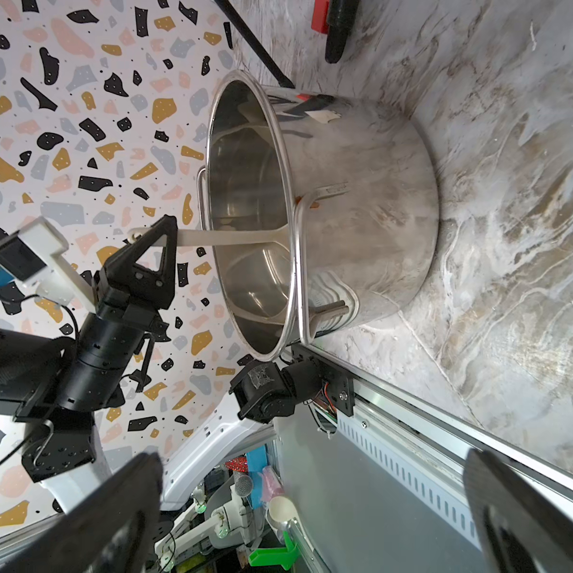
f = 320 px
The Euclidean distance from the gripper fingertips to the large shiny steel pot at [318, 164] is 20.1 cm.
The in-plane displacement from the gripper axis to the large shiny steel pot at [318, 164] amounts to 0.1 cm to the left and 5.5 cm up.
